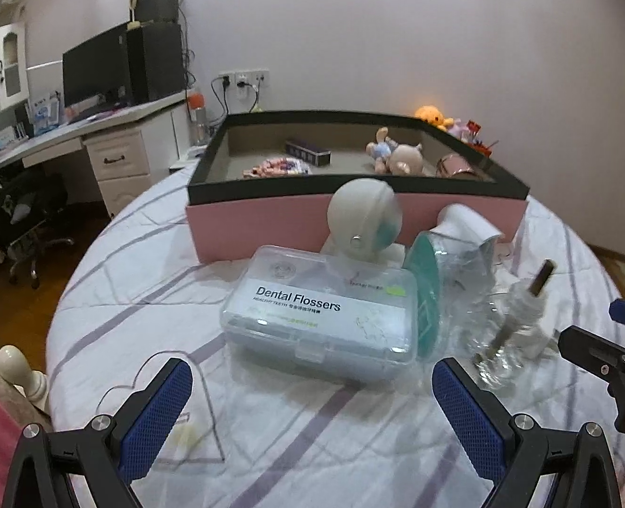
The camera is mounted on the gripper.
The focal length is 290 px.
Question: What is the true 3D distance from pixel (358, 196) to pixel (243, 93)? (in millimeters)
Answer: It's about 1366 mm.

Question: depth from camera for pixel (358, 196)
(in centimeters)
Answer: Roughly 15.3 cm from the viewpoint.

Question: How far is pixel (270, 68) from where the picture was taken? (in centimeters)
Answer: 116.4 cm, roughly.

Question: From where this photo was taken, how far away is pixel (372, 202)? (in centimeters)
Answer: Its depth is about 15.2 cm.

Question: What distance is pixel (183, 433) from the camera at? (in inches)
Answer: About 4.0 in from the camera.

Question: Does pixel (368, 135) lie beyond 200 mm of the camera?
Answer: yes

